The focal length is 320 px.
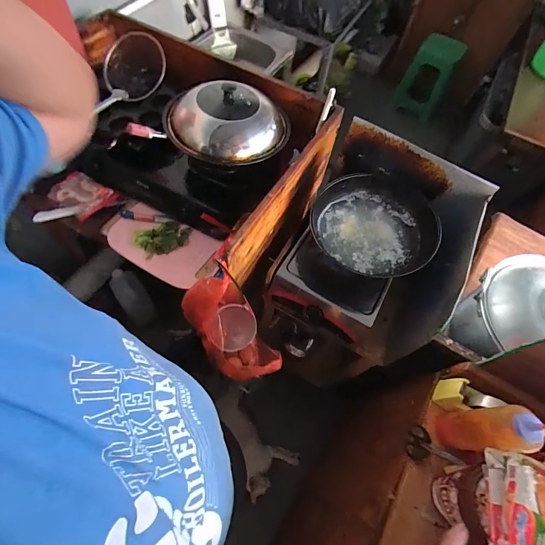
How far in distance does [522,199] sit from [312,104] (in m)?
1.613

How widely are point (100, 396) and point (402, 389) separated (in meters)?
1.239

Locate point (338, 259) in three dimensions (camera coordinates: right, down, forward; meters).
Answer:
(0.164, -0.031, 0.788)

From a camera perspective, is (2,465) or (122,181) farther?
(122,181)

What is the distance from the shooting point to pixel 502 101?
1787 mm

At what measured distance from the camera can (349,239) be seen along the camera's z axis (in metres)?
0.817

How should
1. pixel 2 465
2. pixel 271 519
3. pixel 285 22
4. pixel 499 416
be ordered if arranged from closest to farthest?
pixel 2 465
pixel 499 416
pixel 271 519
pixel 285 22

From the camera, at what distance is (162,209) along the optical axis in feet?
3.153

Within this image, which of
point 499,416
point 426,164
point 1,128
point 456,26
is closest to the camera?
point 1,128

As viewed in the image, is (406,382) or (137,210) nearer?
(137,210)

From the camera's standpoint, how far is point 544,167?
168.4 centimetres

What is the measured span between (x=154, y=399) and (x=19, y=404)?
15.2 centimetres

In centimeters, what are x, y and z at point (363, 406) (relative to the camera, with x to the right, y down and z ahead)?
(37.6, 55.6, 131.8)

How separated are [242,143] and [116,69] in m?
0.594

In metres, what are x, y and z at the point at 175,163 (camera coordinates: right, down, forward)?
(-0.283, -0.319, 0.927)

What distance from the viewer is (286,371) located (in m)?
1.418

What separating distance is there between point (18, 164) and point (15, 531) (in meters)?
0.276

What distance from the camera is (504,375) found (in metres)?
0.610

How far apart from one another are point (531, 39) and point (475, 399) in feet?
6.274

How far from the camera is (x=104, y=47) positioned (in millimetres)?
1060

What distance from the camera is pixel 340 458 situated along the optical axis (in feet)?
4.228

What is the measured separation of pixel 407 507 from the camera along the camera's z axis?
0.607 m

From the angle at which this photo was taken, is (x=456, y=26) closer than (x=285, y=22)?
No
